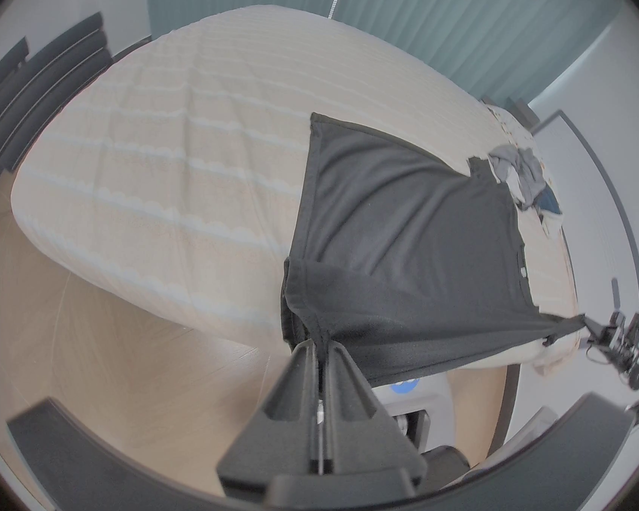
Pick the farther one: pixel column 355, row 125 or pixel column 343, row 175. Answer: pixel column 355, row 125
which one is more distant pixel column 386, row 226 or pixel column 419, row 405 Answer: pixel column 419, row 405
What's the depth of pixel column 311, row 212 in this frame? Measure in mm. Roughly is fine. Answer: 225 mm
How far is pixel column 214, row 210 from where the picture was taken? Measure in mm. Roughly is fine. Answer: 194 mm
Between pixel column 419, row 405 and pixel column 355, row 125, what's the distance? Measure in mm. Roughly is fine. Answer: 612 mm
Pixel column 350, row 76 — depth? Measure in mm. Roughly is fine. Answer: 370 mm
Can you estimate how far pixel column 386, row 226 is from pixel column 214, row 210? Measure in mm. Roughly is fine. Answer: 212 mm
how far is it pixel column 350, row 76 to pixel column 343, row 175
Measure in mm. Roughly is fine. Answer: 357 mm
